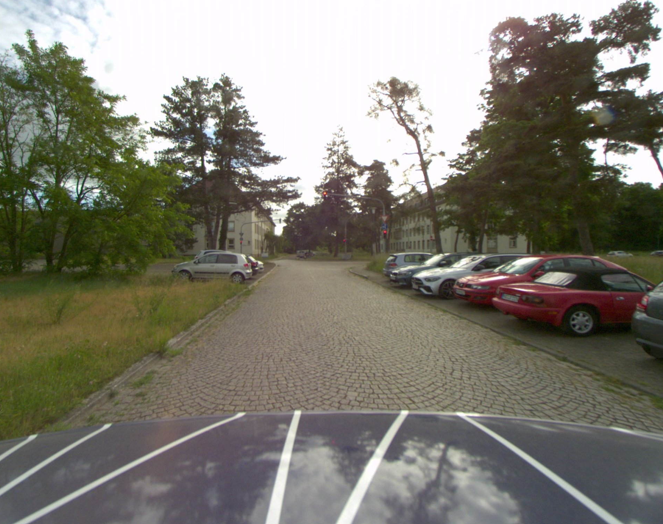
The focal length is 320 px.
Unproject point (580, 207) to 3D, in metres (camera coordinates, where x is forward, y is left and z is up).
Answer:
(17.73, -12.70, 2.84)

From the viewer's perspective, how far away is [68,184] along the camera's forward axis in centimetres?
1345

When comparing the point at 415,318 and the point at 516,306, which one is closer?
the point at 516,306

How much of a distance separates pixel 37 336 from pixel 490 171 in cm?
2208

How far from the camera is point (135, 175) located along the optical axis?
1116 cm

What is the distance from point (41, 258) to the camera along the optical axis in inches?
540

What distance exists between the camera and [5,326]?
5375 millimetres

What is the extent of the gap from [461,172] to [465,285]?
35.7 meters

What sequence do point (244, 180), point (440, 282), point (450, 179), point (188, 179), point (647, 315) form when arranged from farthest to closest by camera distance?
point (450, 179) > point (244, 180) > point (188, 179) > point (440, 282) > point (647, 315)

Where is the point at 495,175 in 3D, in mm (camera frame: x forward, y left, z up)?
(17086, -8257, 4479)

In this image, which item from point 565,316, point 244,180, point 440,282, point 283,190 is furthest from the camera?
point 283,190

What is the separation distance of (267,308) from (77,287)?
7493mm

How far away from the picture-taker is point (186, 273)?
1424cm

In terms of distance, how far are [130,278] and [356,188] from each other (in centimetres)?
4572

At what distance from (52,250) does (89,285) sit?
13.5 ft

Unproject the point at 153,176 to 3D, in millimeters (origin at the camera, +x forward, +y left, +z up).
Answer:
(11463, 6890, 3292)

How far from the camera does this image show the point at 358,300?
10932 mm

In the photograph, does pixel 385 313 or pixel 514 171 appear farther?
pixel 514 171

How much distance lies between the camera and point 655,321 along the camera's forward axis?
183 inches

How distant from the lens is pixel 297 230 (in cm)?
7120

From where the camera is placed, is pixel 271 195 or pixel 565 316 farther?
pixel 271 195

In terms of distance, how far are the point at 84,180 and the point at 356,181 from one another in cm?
5355

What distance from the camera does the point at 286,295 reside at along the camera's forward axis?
11780mm
